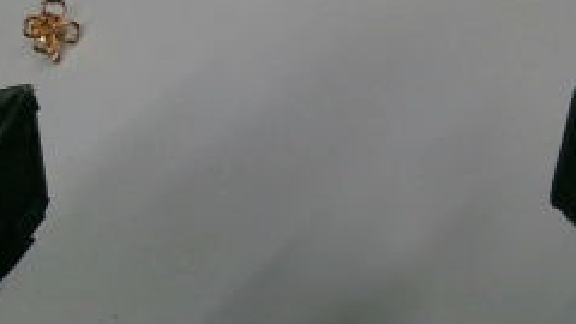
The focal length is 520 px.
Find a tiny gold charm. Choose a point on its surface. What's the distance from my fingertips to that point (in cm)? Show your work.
Where the fingertips would meet: pixel (306, 133), depth ≈ 11.4 cm
Tiny gold charm: pixel (51, 30), depth ≈ 17.9 cm
Forward = object depth - fingertip depth = 17.9 - 11.4 = 6.5 cm
Right of the fingertips ≈ -8.2 cm
Down from the fingertips ≈ -3.1 cm
Straight-line distance = √(forward² + right² + down²) = √(6.5² + (-8.2)² + (-3.1)²) = 10.9 cm
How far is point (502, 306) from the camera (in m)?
0.131
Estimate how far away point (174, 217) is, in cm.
15.0
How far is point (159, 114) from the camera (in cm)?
16.6
